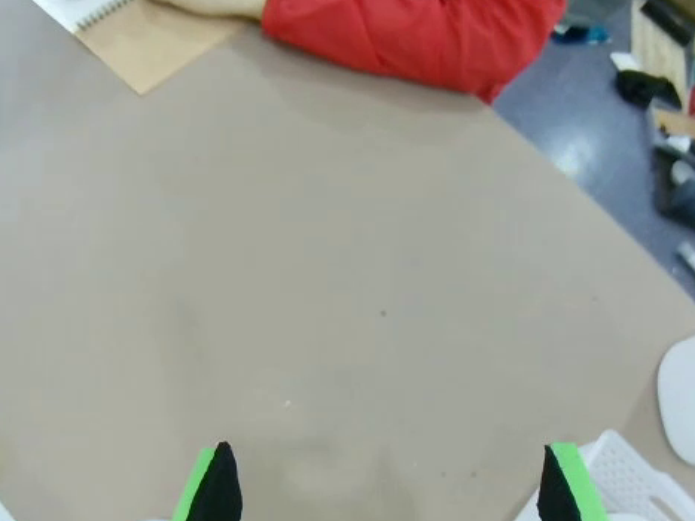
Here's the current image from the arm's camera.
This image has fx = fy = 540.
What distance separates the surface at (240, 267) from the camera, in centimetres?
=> The depth is 44.8 centimetres.
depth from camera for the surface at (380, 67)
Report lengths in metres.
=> Looks like 0.528 metres.
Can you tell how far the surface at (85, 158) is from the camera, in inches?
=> Roughly 18.4 inches.
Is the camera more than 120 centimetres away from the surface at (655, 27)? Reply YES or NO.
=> YES.
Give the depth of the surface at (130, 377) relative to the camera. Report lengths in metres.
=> 0.402 metres.
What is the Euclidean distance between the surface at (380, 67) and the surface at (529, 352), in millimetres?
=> About 314 millimetres.
